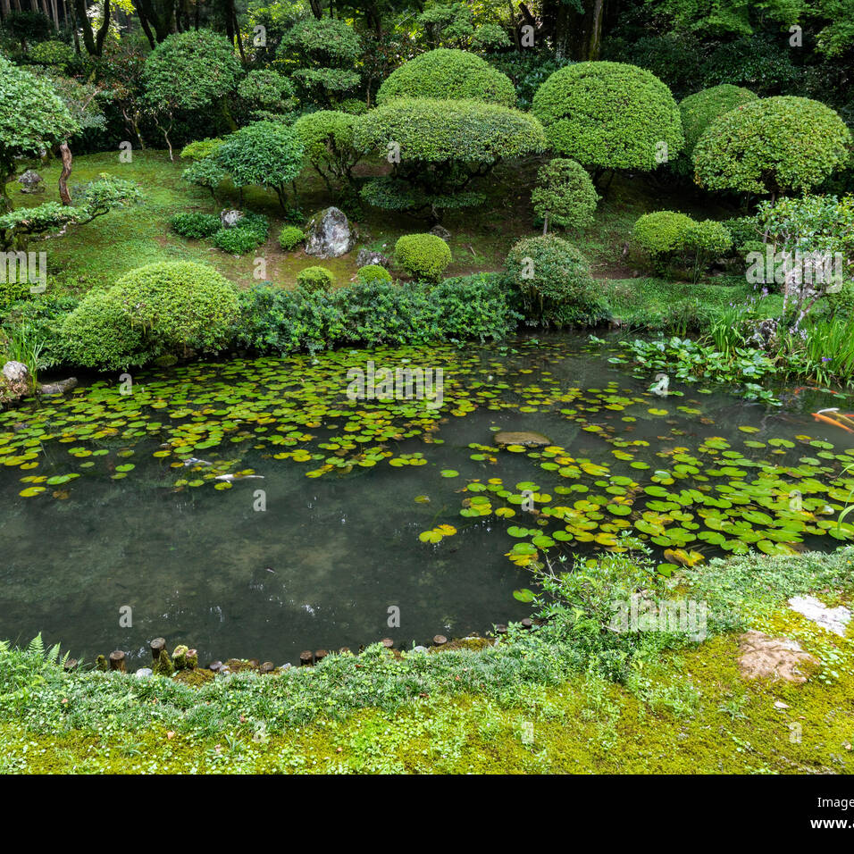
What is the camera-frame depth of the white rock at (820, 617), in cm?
299.2
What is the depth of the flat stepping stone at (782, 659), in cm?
264.1
